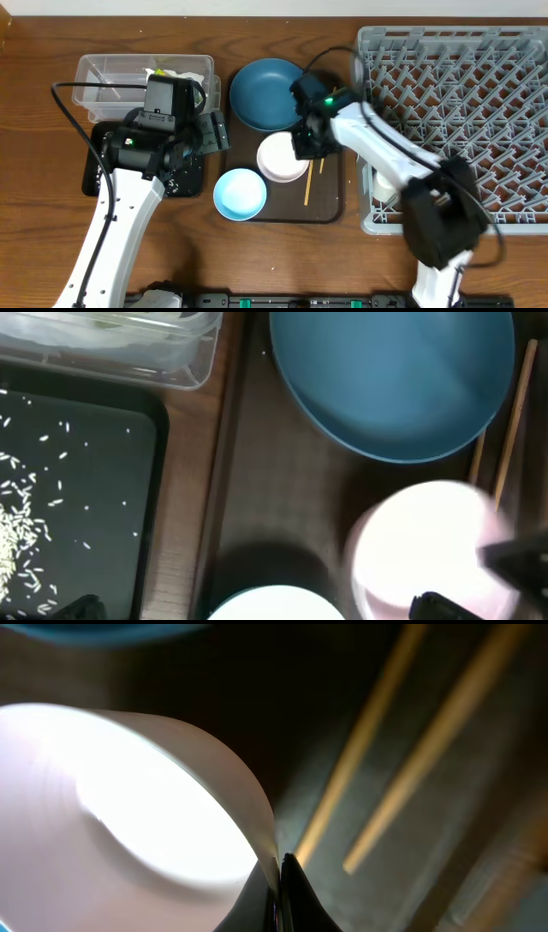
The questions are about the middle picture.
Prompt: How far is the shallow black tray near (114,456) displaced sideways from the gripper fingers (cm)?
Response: My estimate is 10.5cm left.

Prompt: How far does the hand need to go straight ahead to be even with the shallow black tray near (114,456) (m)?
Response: The shallow black tray near (114,456): 0.188m.

